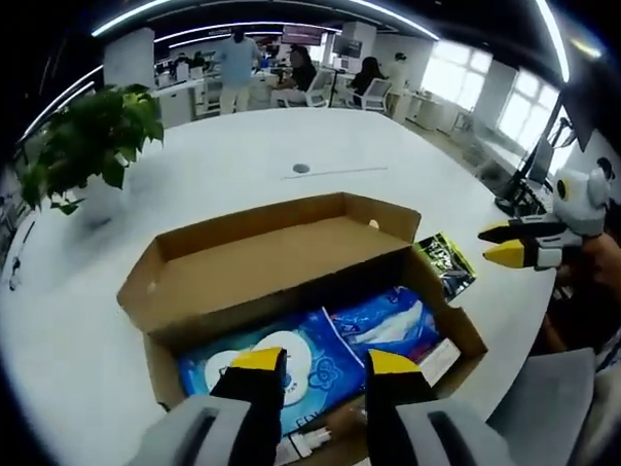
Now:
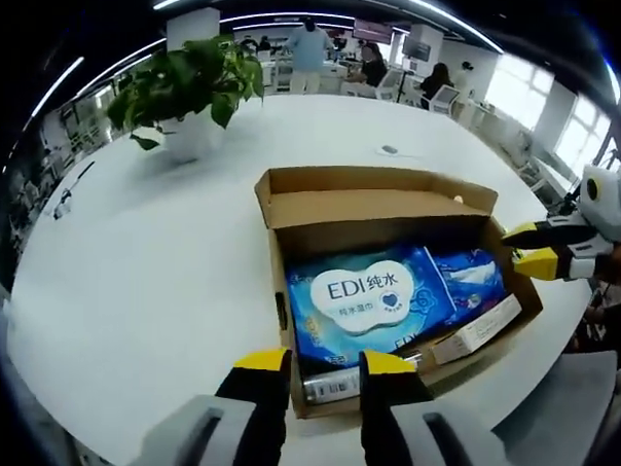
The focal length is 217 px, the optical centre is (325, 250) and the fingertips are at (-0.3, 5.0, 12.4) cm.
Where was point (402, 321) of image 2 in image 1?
[300, 400]
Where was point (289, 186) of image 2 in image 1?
[181, 249]
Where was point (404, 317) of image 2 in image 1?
[302, 396]
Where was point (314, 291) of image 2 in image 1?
[207, 377]
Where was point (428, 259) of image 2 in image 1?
[328, 324]
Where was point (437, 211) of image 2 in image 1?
[334, 266]
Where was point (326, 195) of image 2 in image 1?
[217, 256]
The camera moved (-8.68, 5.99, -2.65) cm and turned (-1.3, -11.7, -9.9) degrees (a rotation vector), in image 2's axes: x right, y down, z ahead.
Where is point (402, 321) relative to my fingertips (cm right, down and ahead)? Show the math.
Same point in image 1: (300, 400)
Lens distortion: too large to triangulate
Estimated depth ≈ 19.7 cm
Right of the camera ≈ 7.6 cm
Down from the camera ≈ 7.0 cm
From the fingertips = (right, down, depth) - fingertips = (7.6, 7.0, 19.7) - (-0.3, 5.0, 12.4) = (7.9, 2.0, 7.3) cm
Between the fingers? no
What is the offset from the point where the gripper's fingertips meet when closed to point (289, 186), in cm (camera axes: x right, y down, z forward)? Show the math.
Same point in image 1: (181, 249)
Lens distortion: too large to triangulate
Estimated depth ≈ 31.3 cm
Right of the camera ≈ -5.5 cm
Down from the camera ≈ -9.5 cm
From the fingertips = (right, down, depth) - fingertips = (-5.5, -9.5, 31.3) - (-0.3, 5.0, 12.4) = (-5.2, -14.5, 18.9) cm
Between the fingers? no
